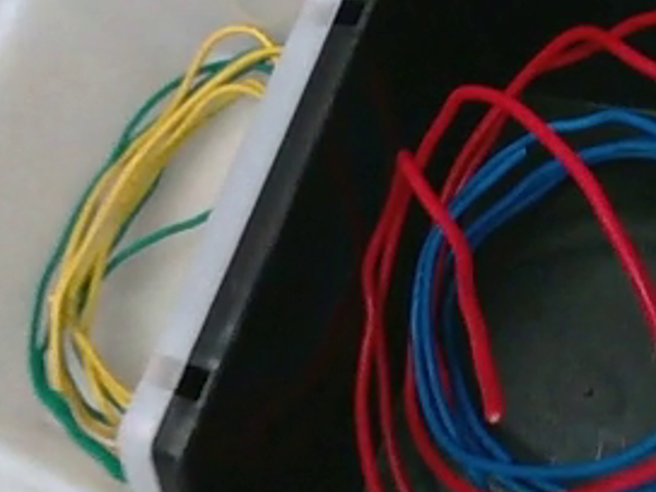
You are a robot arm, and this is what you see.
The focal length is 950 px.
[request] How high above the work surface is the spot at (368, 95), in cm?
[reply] 7.0
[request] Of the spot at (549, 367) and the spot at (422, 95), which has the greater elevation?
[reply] spot at (422, 95)
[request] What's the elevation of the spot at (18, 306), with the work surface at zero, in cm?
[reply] 3.4
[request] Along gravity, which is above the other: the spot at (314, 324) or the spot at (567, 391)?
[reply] spot at (314, 324)
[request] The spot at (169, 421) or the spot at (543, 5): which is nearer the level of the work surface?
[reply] spot at (543, 5)
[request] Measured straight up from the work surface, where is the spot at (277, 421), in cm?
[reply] 5.3
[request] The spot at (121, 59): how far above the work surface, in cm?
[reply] 4.2
